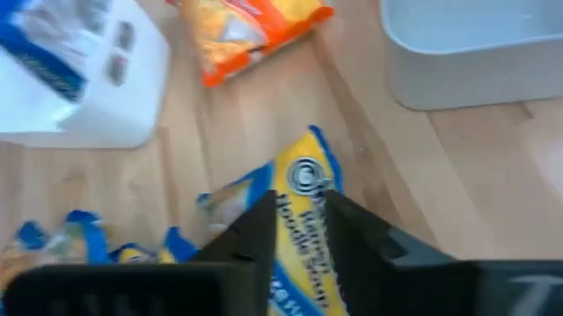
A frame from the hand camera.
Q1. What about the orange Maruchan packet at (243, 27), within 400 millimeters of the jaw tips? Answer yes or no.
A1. yes

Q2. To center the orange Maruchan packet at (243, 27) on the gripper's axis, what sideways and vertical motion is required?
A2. left 41 millimeters / up 73 millimeters

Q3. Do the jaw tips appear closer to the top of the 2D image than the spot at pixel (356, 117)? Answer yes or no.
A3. no

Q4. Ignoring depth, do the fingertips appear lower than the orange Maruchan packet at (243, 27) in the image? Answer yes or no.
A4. yes

